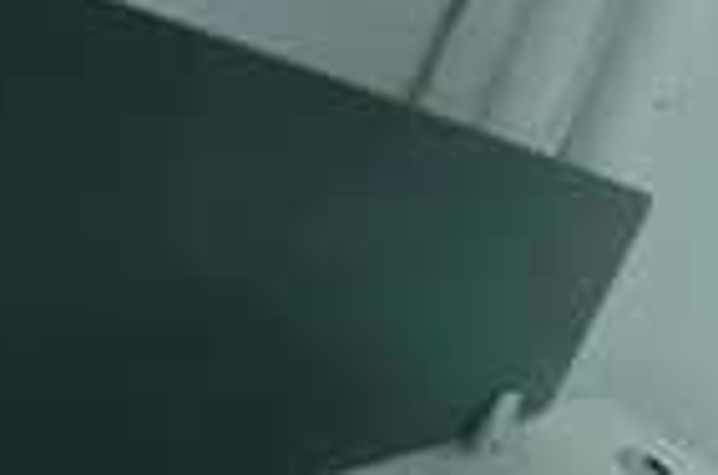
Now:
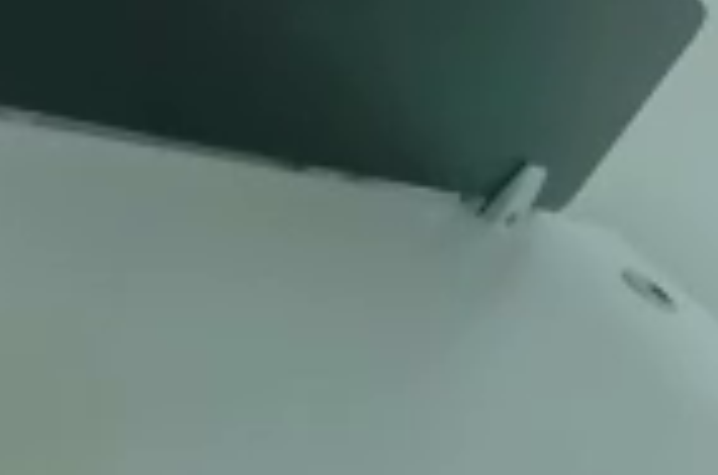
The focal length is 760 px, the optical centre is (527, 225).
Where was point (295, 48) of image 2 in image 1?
[256, 385]
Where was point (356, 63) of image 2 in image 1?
[316, 374]
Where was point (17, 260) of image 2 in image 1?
out of view
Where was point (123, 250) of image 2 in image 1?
out of view
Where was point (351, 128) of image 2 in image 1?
[323, 423]
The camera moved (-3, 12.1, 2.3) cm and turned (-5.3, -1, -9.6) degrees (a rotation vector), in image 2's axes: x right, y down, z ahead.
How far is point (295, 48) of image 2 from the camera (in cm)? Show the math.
Match in image 1: (256, 385)
Lens distortion: too large to triangulate
Depth by eye ≈ 39.2 cm
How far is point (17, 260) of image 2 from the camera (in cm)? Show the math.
Match in image 1: out of view, so can't triangulate
Depth by eye ≈ 25.8 cm
